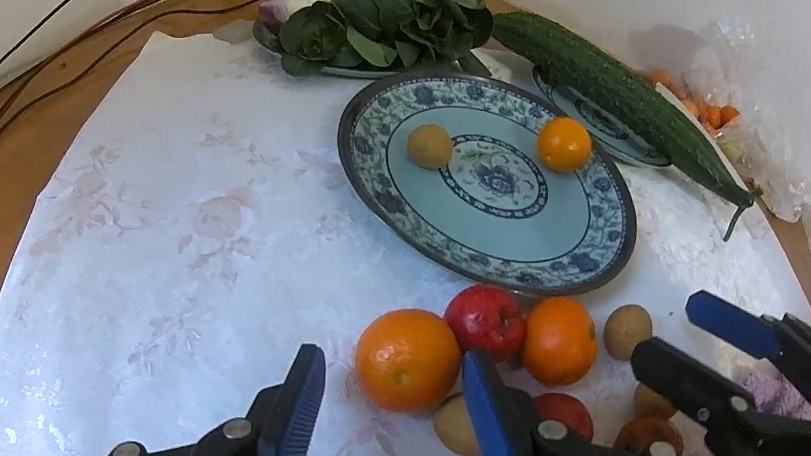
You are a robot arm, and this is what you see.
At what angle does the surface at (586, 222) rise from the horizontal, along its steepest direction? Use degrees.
10 deg
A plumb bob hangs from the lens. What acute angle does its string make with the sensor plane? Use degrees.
49 deg
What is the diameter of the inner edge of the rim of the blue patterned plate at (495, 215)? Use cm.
16.4 cm
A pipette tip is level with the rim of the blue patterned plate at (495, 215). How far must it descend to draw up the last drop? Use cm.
1.4 cm
